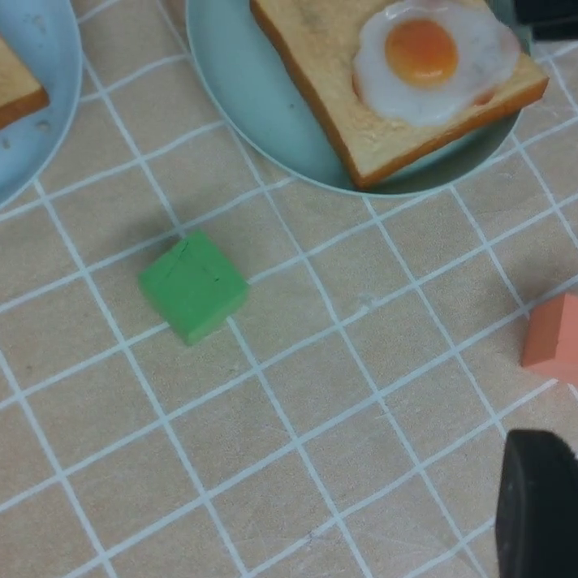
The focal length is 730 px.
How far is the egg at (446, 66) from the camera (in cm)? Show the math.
Physical span: about 7.7 cm
Opposite edges: (360, 43), (503, 82)
Span in the image = sqrt((503 - 360)^2 + (82 - 43)^2) = 148 px
Distance from the camera = focal length * physical span / span in the image = 730 * 7.7 / 148 = 38.0 cm
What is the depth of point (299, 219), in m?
0.38
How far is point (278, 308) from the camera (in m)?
0.36
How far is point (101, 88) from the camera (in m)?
0.37
